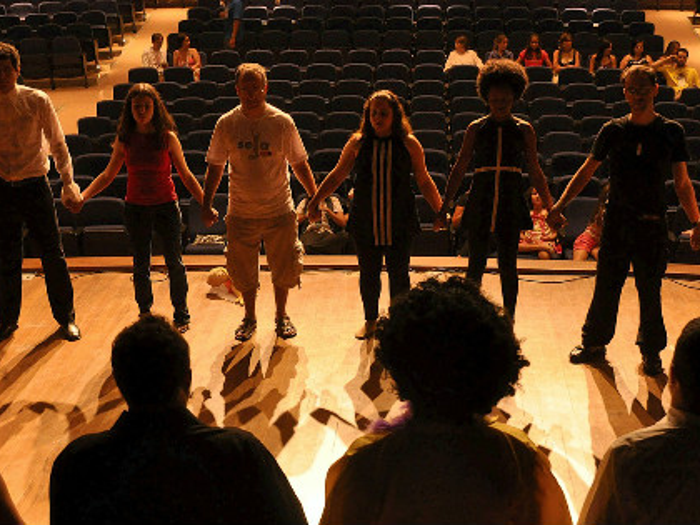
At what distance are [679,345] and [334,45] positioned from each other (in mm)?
10705

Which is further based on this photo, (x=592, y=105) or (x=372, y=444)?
(x=592, y=105)

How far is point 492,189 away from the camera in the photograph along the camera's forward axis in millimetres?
4202

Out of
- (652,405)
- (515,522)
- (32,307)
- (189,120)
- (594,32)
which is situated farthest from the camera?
(594,32)

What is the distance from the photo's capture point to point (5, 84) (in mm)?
4306

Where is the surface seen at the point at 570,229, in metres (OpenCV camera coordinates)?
(1.60, -0.24, 6.46)

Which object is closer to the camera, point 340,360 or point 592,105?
point 340,360

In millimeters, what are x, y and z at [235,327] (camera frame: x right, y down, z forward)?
(-611, 349, 4798)

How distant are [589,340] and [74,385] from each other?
8.03 feet

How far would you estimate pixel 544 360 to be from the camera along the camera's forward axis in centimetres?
434

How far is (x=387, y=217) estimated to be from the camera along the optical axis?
14.0ft

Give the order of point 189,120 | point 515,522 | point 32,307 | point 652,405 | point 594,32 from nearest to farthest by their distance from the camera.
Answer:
point 515,522
point 652,405
point 32,307
point 189,120
point 594,32

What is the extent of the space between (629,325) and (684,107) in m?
4.69

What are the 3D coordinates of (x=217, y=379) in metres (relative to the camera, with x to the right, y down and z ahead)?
(-0.62, 0.55, 4.21)

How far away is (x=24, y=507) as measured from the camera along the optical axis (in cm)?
326

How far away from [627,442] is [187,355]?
982 millimetres

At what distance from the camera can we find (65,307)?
470 cm

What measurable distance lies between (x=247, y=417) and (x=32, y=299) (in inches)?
78.2

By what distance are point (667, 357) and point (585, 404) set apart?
699 millimetres

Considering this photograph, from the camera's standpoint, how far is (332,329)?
15.5ft

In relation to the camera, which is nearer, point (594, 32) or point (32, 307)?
point (32, 307)

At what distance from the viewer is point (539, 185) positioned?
4.18 m

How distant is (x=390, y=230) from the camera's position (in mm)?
4284
